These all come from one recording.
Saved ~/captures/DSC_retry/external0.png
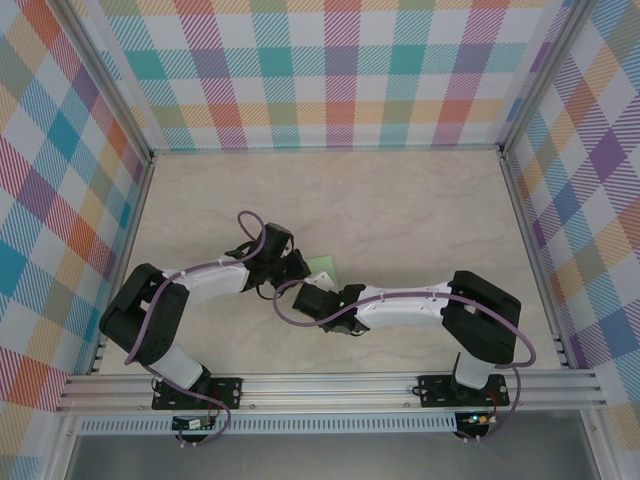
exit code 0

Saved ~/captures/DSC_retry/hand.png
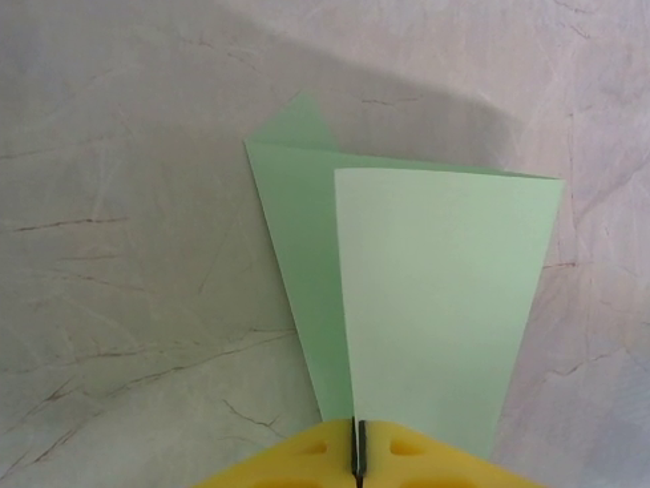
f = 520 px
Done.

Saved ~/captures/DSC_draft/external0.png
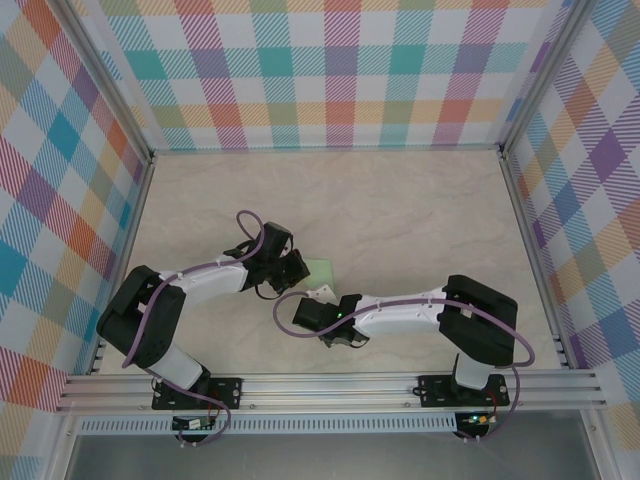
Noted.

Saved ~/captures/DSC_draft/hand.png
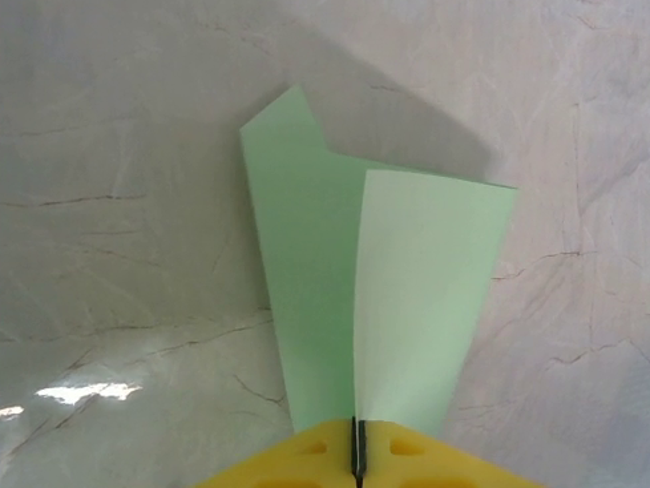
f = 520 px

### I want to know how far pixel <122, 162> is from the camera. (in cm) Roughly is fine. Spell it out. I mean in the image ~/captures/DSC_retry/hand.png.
Nine centimetres

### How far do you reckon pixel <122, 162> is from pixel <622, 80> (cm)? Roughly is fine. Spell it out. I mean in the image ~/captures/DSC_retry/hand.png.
Seventeen centimetres

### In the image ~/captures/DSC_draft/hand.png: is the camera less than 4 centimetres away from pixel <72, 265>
No

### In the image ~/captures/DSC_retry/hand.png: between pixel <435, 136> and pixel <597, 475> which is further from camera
Pixel <597, 475>

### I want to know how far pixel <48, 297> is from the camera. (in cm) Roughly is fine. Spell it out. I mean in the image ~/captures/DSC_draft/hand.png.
Nine centimetres

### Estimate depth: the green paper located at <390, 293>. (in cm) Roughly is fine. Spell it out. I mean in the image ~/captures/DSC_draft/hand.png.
Fourteen centimetres

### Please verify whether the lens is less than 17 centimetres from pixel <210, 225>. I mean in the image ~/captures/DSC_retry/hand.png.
Yes

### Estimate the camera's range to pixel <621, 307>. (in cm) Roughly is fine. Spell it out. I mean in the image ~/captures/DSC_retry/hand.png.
Twenty-three centimetres

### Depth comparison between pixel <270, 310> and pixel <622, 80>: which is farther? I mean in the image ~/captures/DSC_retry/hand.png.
Pixel <622, 80>

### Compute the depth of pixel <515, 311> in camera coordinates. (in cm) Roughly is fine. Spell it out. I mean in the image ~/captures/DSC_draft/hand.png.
Eighteen centimetres

